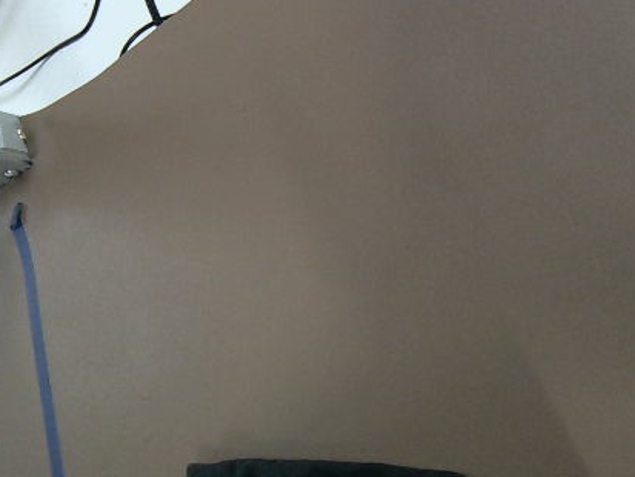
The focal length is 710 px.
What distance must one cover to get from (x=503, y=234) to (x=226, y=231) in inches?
5.71

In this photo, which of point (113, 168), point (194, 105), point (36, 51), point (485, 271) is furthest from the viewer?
point (36, 51)

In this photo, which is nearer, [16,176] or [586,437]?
[586,437]

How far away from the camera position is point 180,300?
1.216 ft

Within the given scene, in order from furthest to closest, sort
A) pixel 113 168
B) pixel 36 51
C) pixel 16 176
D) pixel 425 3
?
pixel 36 51
pixel 16 176
pixel 113 168
pixel 425 3

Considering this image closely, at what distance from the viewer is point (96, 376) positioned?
0.402 m

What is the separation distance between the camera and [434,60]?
11.74 inches

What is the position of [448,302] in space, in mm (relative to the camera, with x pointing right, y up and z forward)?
(52, -26, 283)

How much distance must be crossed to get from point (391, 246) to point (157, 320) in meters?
0.143

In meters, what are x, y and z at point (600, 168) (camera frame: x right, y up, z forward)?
(0.103, 0.025, 0.252)

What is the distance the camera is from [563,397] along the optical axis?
0.252 meters

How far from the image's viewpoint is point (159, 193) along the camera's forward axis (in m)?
0.389

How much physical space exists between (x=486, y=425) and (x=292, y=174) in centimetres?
14.3

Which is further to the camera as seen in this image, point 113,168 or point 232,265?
point 113,168

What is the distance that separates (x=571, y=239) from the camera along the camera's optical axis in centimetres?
25.6

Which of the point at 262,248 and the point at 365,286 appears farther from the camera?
the point at 262,248

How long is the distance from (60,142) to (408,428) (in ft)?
0.926

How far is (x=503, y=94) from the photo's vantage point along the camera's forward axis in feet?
0.911

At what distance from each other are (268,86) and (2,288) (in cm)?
23.1

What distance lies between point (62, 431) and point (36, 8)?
0.436 meters

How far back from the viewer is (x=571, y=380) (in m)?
0.251

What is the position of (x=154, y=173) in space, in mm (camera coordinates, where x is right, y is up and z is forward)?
(-88, 36, 394)

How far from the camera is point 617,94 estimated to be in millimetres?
251
